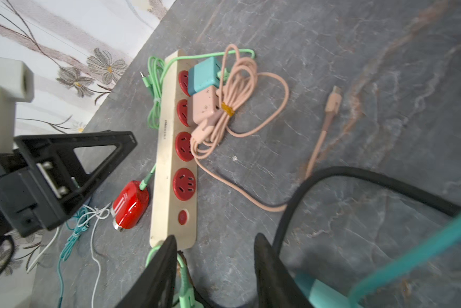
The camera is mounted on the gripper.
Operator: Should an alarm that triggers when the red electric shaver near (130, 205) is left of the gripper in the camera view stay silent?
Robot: no
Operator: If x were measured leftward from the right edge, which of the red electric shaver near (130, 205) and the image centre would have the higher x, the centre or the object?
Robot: the object
